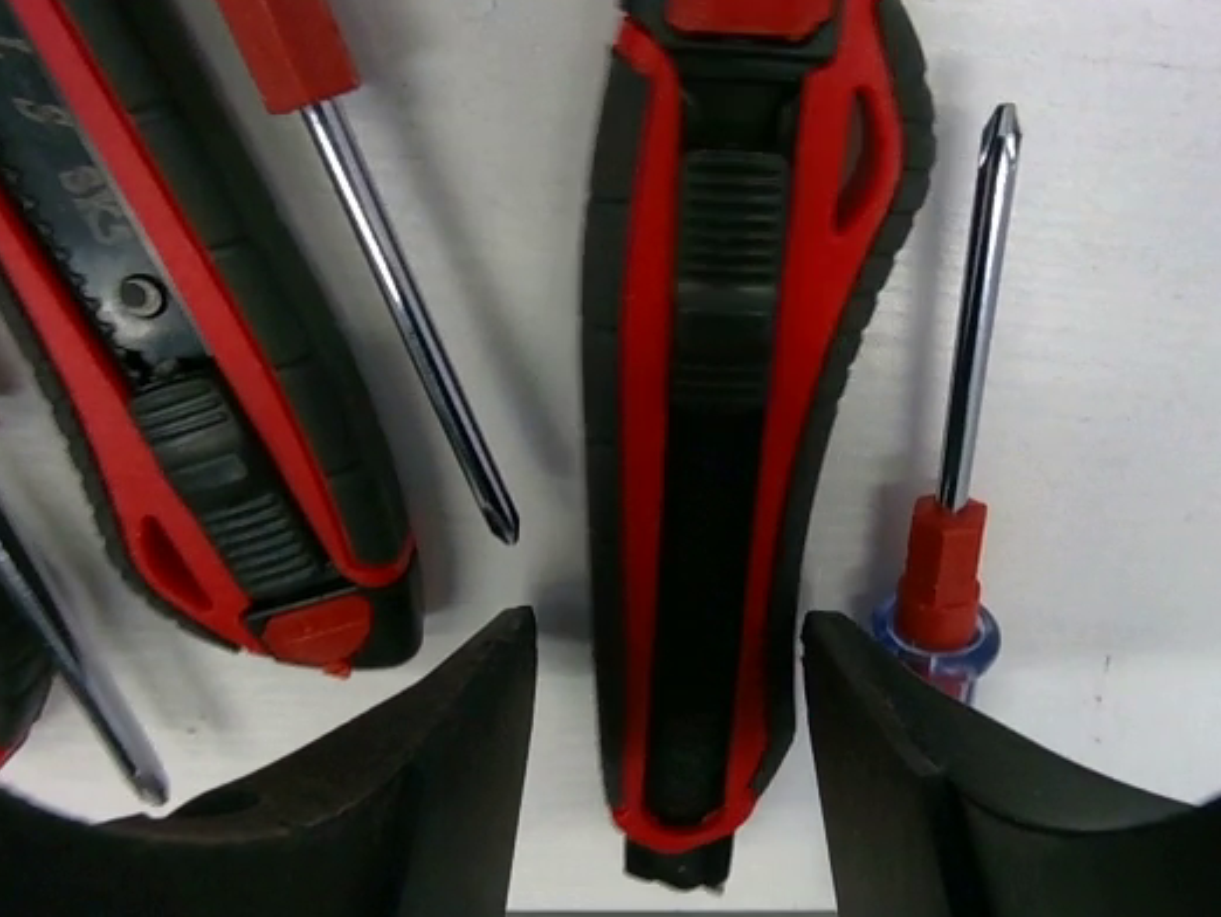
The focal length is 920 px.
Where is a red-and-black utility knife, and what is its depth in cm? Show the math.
Position in the image: (99, 190)
Edge pixels: (37, 358), (286, 229)
Size in the image = √((286 - 37)² + (358 - 229)²) = 280 px
Physical size ≈ 3.4 cm
Depth = focal length · physical size / size in the image = 920 · 3.4 / 280 = 11.2 cm
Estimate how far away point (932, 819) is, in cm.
7.4
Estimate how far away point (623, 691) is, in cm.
13.8
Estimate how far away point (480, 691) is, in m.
0.11
